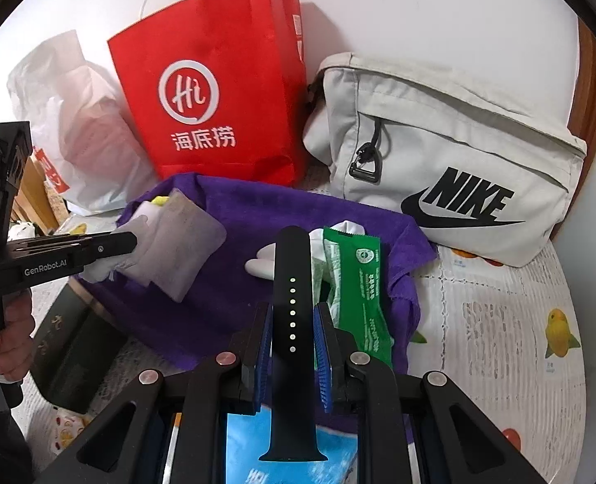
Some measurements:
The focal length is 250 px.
Question: What's the distance from my viewpoint to the pouch at pixel (x=181, y=245)? Give it in centimeters.
Answer: ~23.9 centimeters

Question: farther from camera: the blue tissue pack at pixel (x=246, y=459) or the surface at (x=300, y=204)?
Answer: the surface at (x=300, y=204)

Question: How much deeper does the grey Nike bag at pixel (x=452, y=150) sit in the image than the black watch strap at pixel (x=292, y=278)? Give it in centimeters.
Answer: ~5.4 centimeters

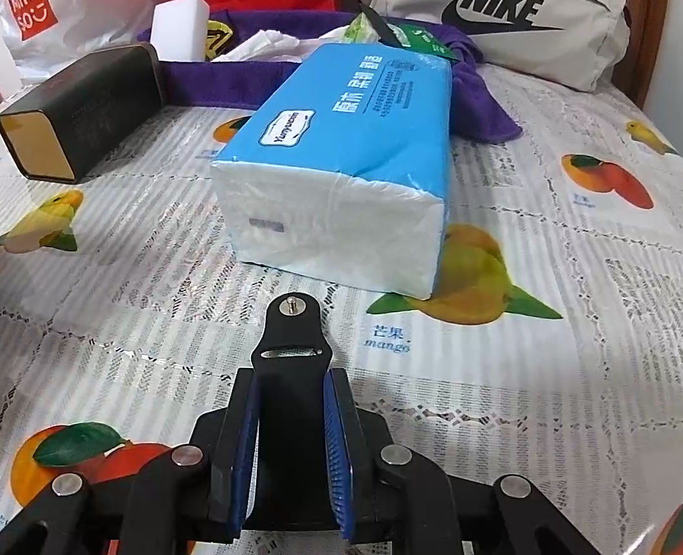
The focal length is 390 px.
Question: What's the distance from my viewpoint to the tissue pack at pixel (x=347, y=165)? Give it in centimeters.
Answer: ~13.0 centimeters

Question: farther from camera: the surface at (x=538, y=251) or the table at pixel (x=570, y=387)?
Answer: the surface at (x=538, y=251)

Question: How much deeper does the surface at (x=546, y=76) sit in the image than the surface at (x=229, y=390)? Give it in centimeters.
Answer: ~24.3 centimeters

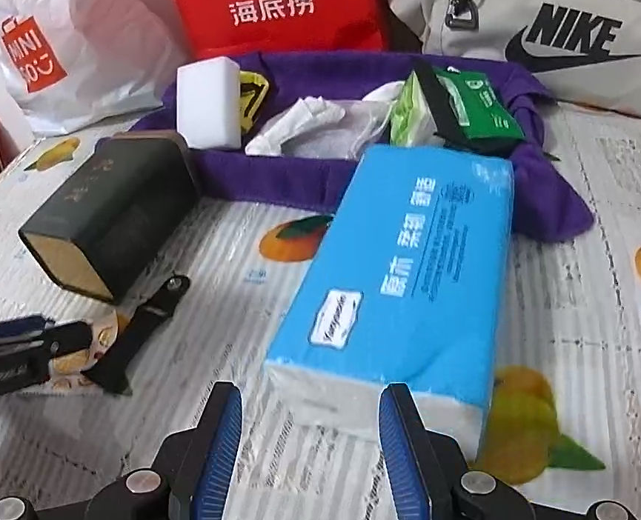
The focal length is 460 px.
Question: What's the distance from my viewpoint to the surface at (x=347, y=184)? Give it in centimeters.
Answer: ~29.8 centimeters

Question: farther from camera: the blue tissue pack at pixel (x=409, y=280) or the grey Nike bag at pixel (x=561, y=13)?
Answer: the grey Nike bag

Question: How much deeper does the white Miniso bag at pixel (x=57, y=13) sit in the image than the surface at (x=91, y=331)? Give it in centimeters.
Answer: ~11.8 centimeters

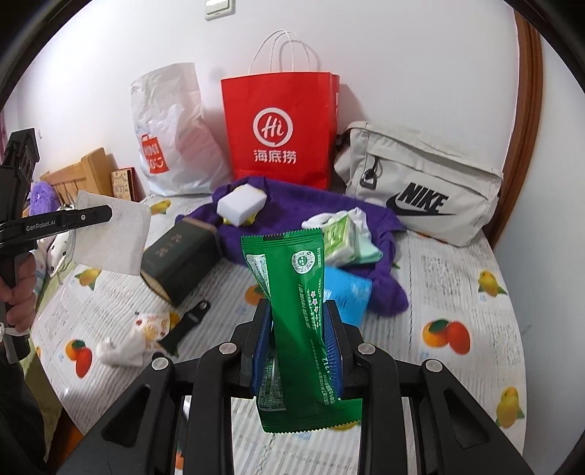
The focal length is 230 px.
Question: What's the distance from my viewpoint to the surface at (x=127, y=325)? Give it in centimeters.
Answer: ~24.7 centimeters

Question: farther from camera: the dark green box at pixel (x=179, y=261) or the green snack packet at pixel (x=293, y=307)?
Answer: the dark green box

Question: How much deeper does the surface at (x=185, y=168) sit in the image than the crumpled wrapper at pixel (x=135, y=336)? Give it in centimeters.
Answer: ~20.1 centimeters

